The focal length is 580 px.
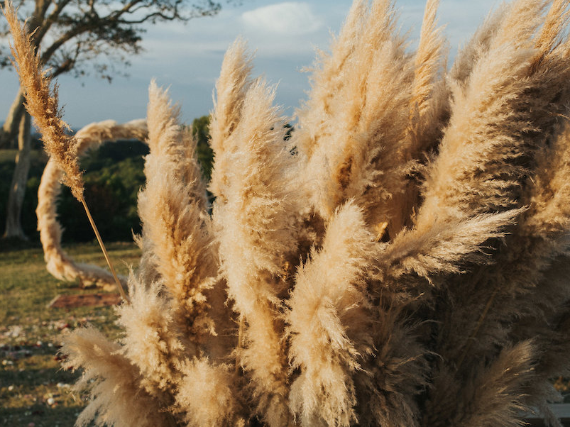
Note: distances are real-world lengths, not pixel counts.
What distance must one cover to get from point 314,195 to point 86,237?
15.2 m

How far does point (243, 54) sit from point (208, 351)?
0.45 m

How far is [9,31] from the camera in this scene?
79 cm

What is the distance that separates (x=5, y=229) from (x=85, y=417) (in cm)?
1532

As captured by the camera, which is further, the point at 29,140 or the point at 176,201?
the point at 29,140

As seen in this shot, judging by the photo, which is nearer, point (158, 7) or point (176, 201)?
point (176, 201)

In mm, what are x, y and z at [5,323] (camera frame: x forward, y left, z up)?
(6548, 3264, -1281)

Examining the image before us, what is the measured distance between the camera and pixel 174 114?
0.98 metres

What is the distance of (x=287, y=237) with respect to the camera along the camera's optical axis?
739 millimetres

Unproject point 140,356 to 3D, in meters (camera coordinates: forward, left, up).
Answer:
(0.77, 0.20, -0.19)

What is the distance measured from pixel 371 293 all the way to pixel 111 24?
1356 centimetres

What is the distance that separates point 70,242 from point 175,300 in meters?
13.7

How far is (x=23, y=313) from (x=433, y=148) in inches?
278

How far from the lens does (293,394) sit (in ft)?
2.42

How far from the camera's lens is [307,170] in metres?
0.81

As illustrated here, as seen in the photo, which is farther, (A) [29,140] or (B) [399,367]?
(A) [29,140]

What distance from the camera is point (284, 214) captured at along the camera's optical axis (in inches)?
28.8

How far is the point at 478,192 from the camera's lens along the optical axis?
0.77 m

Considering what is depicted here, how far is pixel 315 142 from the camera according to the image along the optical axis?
2.87 feet

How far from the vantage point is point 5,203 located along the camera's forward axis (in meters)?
15.9

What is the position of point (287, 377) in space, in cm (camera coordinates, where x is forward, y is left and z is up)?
(78, 0, -22)
